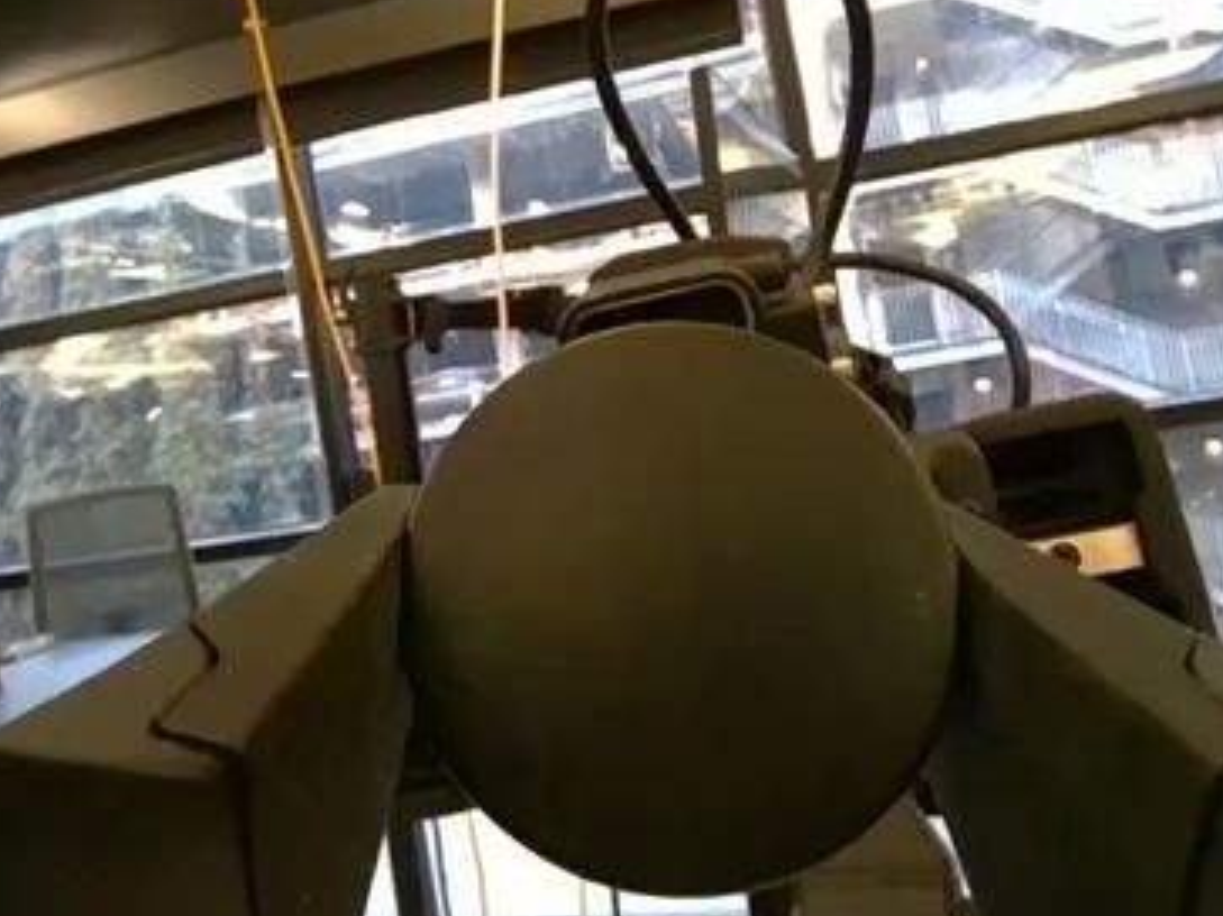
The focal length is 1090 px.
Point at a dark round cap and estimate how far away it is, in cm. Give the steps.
Location: (685, 607)
Opposite edges: (409, 609), (955, 609)
Size in the image = 955 − 409 = 546 px
Actual size ≈ 4.4 cm
Distance from the camera = focal length × actual size ÷ size in the image = 1090 × 4.4 ÷ 546 = 8.8 cm
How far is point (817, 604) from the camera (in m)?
0.086
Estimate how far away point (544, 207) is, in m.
3.355
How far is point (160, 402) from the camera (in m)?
3.579
